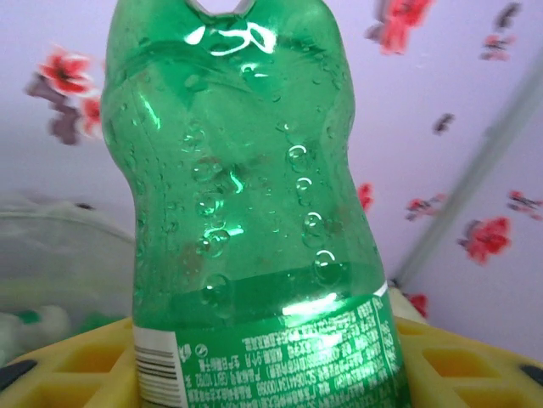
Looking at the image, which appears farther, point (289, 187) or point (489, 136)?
point (489, 136)

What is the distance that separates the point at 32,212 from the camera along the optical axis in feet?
1.002

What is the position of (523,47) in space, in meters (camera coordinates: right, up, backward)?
(0.428, 0.266, -0.563)

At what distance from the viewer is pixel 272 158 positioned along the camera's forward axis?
0.073 meters

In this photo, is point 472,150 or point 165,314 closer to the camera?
point 165,314

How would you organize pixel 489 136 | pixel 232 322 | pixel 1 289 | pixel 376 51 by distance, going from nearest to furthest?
1. pixel 232 322
2. pixel 1 289
3. pixel 376 51
4. pixel 489 136

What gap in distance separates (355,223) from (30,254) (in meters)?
0.355

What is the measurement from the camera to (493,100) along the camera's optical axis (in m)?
0.618

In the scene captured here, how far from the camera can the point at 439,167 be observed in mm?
677

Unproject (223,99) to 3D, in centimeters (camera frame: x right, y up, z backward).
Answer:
(-1.1, 2.3, -7.4)

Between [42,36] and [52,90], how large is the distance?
0.048 meters

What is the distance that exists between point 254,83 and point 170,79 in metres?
0.019

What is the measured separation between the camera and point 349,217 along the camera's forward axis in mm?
76

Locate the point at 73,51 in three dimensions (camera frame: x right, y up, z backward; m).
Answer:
(-0.186, 0.142, -0.309)

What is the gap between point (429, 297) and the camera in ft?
2.719

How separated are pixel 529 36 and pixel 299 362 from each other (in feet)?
2.364

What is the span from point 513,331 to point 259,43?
0.825 metres

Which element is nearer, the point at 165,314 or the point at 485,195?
the point at 165,314

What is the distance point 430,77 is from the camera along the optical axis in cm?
51.9

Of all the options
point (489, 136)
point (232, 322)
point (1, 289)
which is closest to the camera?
point (232, 322)

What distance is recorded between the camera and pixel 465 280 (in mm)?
752

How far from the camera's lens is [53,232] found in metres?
0.316

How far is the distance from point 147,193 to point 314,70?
0.160 feet
